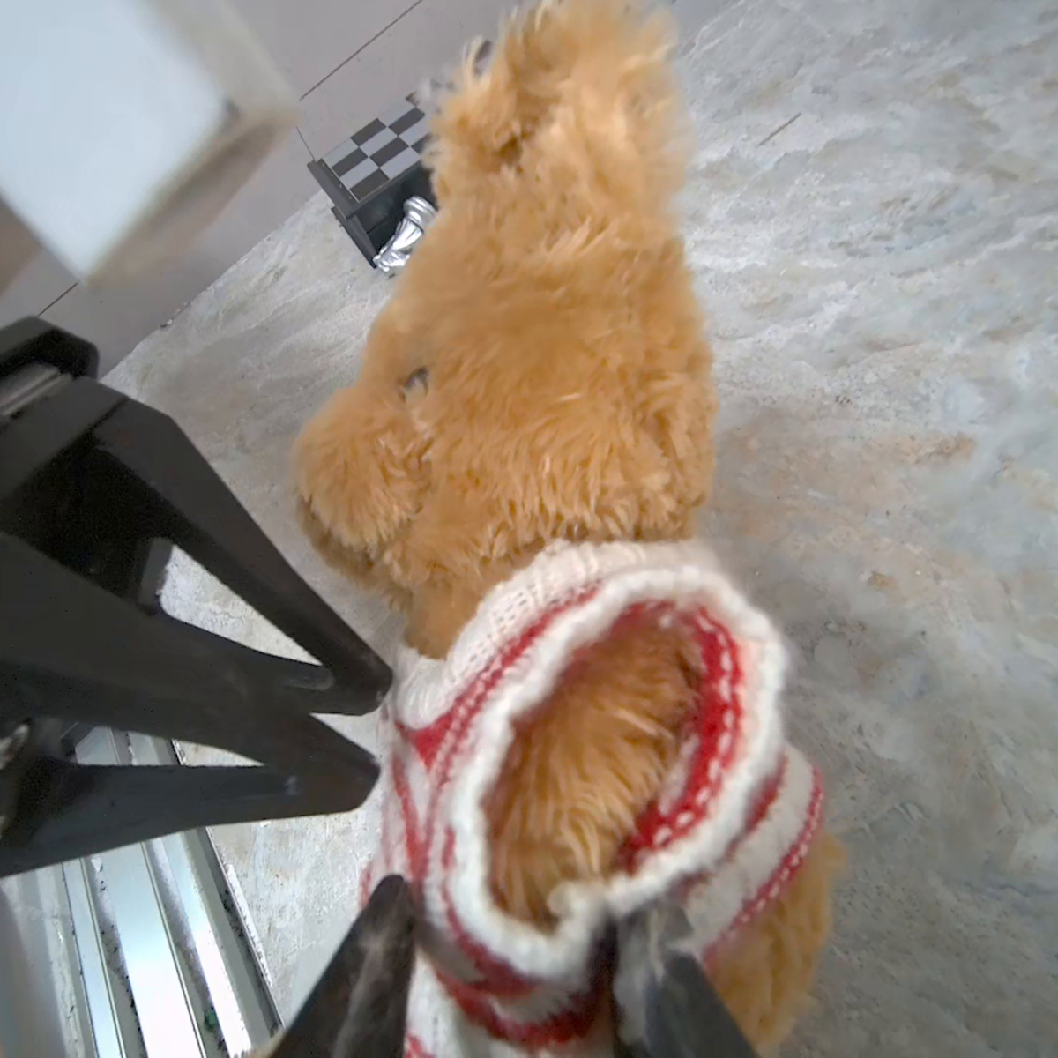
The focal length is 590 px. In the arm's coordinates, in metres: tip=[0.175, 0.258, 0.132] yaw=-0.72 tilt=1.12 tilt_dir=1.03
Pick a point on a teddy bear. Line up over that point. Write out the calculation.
Teddy bear: pixel (597, 780)
Spot straight below the gripper: (491, 909)
Error right in the image ≈ 0.021 m
Error up in the image ≈ 0.014 m
Image right, in the arm's axes = (cos(yaw), sin(yaw)) = (cos(-0.72), sin(-0.72)) = (0.752, -0.659)
Image up, in the arm's axes = (-sin(yaw), cos(yaw)) = (0.659, 0.752)
Move = error right × image right + error up × image up = 0.021 × (0.752, -0.659) + 0.014 × (0.659, 0.752) = (0.025, -0.003) m
Target = tip + move = (0.175, 0.258) + (0.025, -0.003) = (0.200, 0.255) m
Length of the move = √(0.025² + (-0.003)²) = 0.025 m
Already lined up (within 0.02 m)? 0.025 ≥ 0.02, so no
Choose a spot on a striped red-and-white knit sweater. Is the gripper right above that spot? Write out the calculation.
Striped red-and-white knit sweater: pixel (509, 982)
Spot straight below the gripper: (491, 909)
Error right in the image ≈ 0.006 m
Error up in the image ≈ -0.010 m
Image right, in the arm's axes = (cos(yaw), sin(yaw)) = (cos(-0.72), sin(-0.72)) = (0.752, -0.659)
Image up, in the arm's axes = (-sin(yaw), cos(yaw)) = (0.659, 0.752)
Move = error right × image right + error up × image up = 0.006 × (0.752, -0.659) + (-0.010) × (0.659, 0.752) = (-0.002, -0.011) m
Target = tip + move = (0.175, 0.258) + (-0.002, -0.011) = (0.173, 0.247) m
Length of the move = √((-0.002)² + (-0.011)²) = 0.011 m
Lined up (within 0.02 m)? 0.011 < 0.02, so yes
